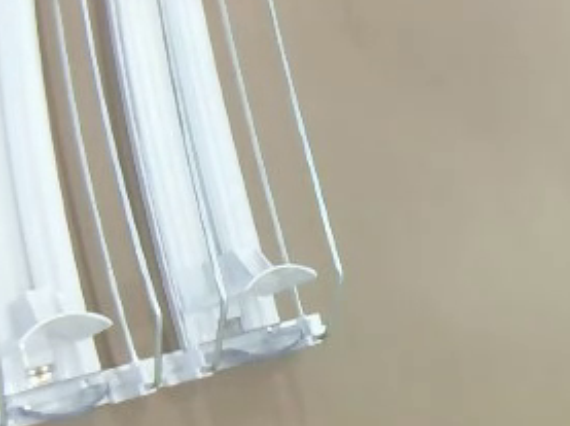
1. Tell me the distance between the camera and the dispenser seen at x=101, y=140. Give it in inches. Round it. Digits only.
17
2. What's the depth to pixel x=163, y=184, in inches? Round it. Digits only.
17
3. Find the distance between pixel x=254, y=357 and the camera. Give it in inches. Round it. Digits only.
17
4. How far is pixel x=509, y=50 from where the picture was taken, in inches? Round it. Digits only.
26
